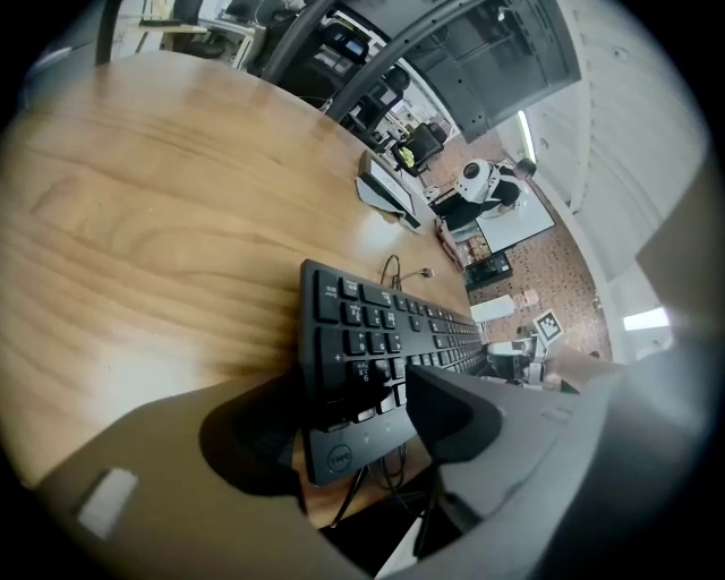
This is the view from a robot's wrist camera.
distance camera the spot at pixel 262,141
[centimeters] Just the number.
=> 14.1
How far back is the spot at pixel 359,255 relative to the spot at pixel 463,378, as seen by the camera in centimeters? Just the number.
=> 11.4
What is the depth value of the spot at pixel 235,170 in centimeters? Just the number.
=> 11.2
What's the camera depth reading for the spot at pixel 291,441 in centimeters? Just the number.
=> 6.9
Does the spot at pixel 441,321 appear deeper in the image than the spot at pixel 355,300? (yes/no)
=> yes
